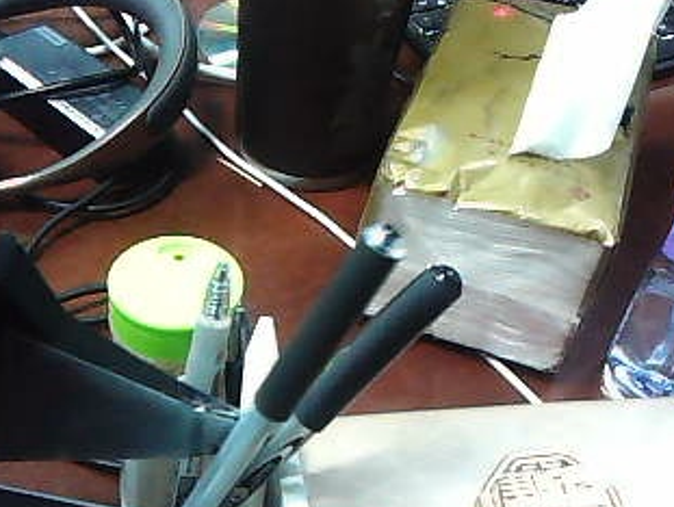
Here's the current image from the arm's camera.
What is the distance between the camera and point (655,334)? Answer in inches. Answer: It's roughly 16.5 in from the lens.
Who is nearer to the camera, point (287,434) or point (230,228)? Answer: Pretty sure it's point (287,434).
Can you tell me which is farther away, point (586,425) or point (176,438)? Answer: I'd go with point (586,425).
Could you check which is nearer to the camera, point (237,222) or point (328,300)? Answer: I'd say point (328,300).
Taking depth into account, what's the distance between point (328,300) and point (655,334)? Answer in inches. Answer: I get 8.9 in.
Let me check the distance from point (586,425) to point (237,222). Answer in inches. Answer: Roughly 9.9 in in a straight line.
